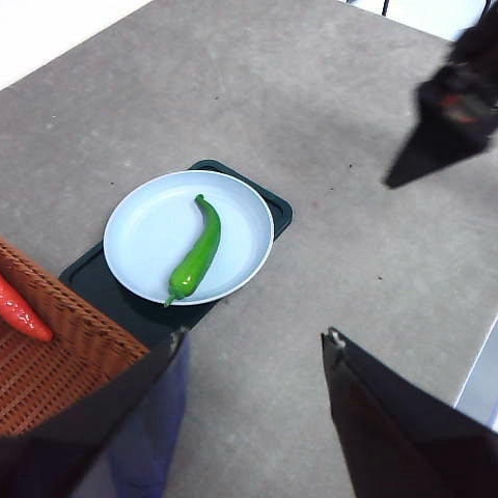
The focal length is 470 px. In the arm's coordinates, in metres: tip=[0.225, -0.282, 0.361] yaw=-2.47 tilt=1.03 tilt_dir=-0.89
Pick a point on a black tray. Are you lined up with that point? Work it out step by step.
Black tray: pixel (144, 319)
Going straight down, the gripper lands: below the picture
Gap right in the picture ≈ -0.132 m
Gap up in the picture ≈ 0.204 m
Picture right, in the arm's axes = (cos(yaw), sin(yaw)) = (cos(-2.47), sin(-2.47)) = (-0.783, -0.622)
Picture up, in the arm's axes = (-sin(yaw), cos(yaw)) = (0.622, -0.783)
Move = gap right · picture right + gap up · picture up = -0.132 · (-0.783, -0.622) + 0.204 · (0.622, -0.783) = (0.230, -0.078) m
New position = tip + move = (0.225, -0.282) + (0.230, -0.078) = (0.455, -0.360) m
Distance to move = √(0.230² + (-0.078)²) = 0.243 m
Lined up (within 0.02 m)? 0.243 ≥ 0.02, so no
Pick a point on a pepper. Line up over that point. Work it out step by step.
Pepper: pixel (186, 277)
Going straight down, the gripper lands: below the picture
Gap right in the picture ≈ -0.085 m
Gap up in the picture ≈ 0.240 m
Picture right, in the arm's axes = (cos(yaw), sin(yaw)) = (cos(-2.47), sin(-2.47)) = (-0.783, -0.622)
Picture up, in the arm's axes = (-sin(yaw), cos(yaw)) = (0.622, -0.783)
Move = gap right · picture right + gap up · picture up = -0.085 · (-0.783, -0.622) + 0.240 · (0.622, -0.783) = (0.216, -0.135) m
New position = tip + move = (0.225, -0.282) + (0.216, -0.135) = (0.441, -0.417) m
Distance to move = √(0.216² + (-0.135)²) = 0.255 m
Lined up before moving (within 0.02 m)? 0.255 ≥ 0.02, so no
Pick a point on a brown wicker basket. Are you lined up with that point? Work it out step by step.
Brown wicker basket: pixel (6, 381)
Going straight down, the gripper lands: below the picture
Gap right in the picture ≈ -0.255 m
Gap up in the picture ≈ 0.131 m
Picture right, in the arm's axes = (cos(yaw), sin(yaw)) = (cos(-2.47), sin(-2.47)) = (-0.783, -0.622)
Picture up, in the arm's axes = (-sin(yaw), cos(yaw)) = (0.622, -0.783)
Move = gap right · picture right + gap up · picture up = -0.255 · (-0.783, -0.622) + 0.131 · (0.622, -0.783) = (0.281, 0.056) m
New position = tip + move = (0.225, -0.282) + (0.281, 0.056) = (0.506, -0.226) m
Distance to move = √(0.281² + 0.056²) = 0.287 m
Lined up (within 0.02 m)? 0.287 ≥ 0.02, so no
